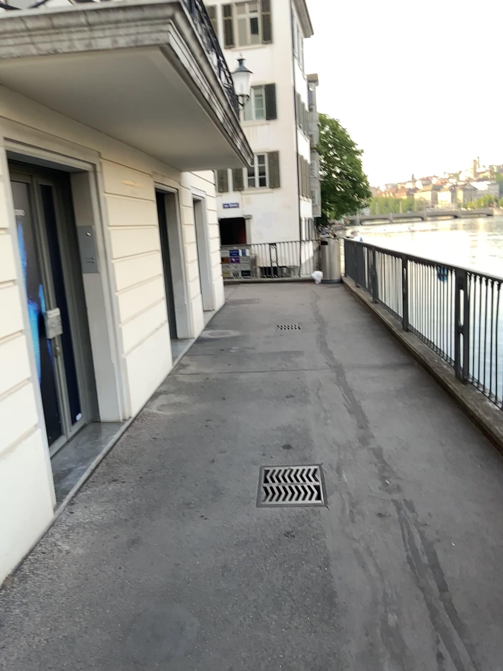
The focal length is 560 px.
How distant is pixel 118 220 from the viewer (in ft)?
16.0

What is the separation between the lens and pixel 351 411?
4742mm

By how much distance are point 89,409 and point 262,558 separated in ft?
8.04

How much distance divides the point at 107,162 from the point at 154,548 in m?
3.11

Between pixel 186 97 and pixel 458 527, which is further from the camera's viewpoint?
pixel 186 97

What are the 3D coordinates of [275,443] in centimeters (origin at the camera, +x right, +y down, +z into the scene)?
(17, 83, 422)

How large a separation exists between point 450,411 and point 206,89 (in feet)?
10.2

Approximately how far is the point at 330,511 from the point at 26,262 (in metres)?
2.25

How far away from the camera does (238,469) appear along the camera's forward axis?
3801mm

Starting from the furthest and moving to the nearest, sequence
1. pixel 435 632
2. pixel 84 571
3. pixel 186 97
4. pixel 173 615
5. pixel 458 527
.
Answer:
1. pixel 186 97
2. pixel 458 527
3. pixel 84 571
4. pixel 173 615
5. pixel 435 632

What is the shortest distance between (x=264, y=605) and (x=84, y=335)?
2923 millimetres

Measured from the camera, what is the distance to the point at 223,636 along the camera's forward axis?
7.37ft

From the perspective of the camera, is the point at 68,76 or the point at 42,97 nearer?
the point at 68,76

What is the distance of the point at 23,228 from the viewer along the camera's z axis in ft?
10.5

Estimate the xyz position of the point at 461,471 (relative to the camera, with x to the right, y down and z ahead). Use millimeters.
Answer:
(1321, 875, 3537)

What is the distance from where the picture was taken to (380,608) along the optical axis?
92.7 inches

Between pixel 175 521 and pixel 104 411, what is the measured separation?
186 centimetres

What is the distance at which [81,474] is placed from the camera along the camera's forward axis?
12.4 feet

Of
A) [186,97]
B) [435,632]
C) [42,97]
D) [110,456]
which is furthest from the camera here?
[110,456]

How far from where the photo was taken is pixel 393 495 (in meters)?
3.29

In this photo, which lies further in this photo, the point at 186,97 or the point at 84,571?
the point at 186,97

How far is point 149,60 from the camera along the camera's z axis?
2738 millimetres

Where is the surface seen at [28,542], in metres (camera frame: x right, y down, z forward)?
(-1.17, 1.09, 2.92)
